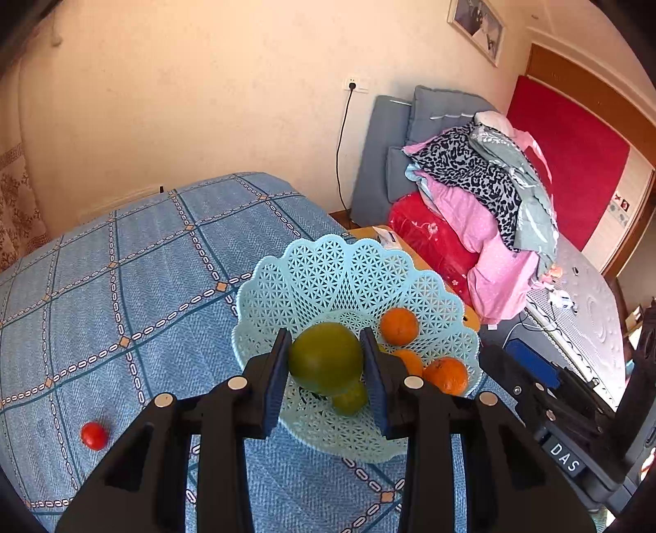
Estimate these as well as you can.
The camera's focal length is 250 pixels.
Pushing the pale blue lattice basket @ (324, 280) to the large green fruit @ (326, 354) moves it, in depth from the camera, closer
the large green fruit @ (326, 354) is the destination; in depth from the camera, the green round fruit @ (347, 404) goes closer
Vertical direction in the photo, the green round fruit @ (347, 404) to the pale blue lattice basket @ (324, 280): up.
